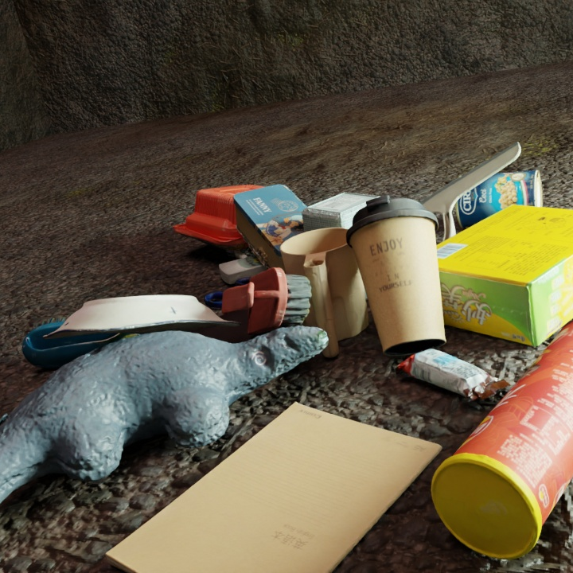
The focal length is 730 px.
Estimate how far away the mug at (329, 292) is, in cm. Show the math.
Edges: (298, 233), (336, 355)
Real size across the view: about 13.6 cm
Size in the image = sqrt((336 - 298)^2 + (355 - 233)^2) = 128 px
Depth = focal length * real size / size in the image = 730 * 13.6 / 128 = 77.6 cm
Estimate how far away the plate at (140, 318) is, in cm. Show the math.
Edges: (46, 335), (234, 324)
Real size across the view: about 18.9 cm
Size in the image = sqrt((234 - 46)^2 + (335 - 324)^2) = 188 px
Depth = focal length * real size / size in the image = 730 * 18.9 / 188 = 73.4 cm
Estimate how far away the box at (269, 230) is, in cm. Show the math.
Edges: (270, 185), (269, 267)
Real size across the view: about 11.3 cm
Size in the image = sqrt((270 - 269)^2 + (267 - 185)^2) = 82 px
Depth = focal length * real size / size in the image = 730 * 11.3 / 82 = 100.6 cm
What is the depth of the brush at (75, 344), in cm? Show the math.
Edges: (43, 369), (121, 333)
Real size across the view: about 9.7 cm
Size in the image = sqrt((121 - 43)^2 + (369 - 333)^2) = 86 px
Depth = focal length * real size / size in the image = 730 * 9.7 / 86 = 82.3 cm
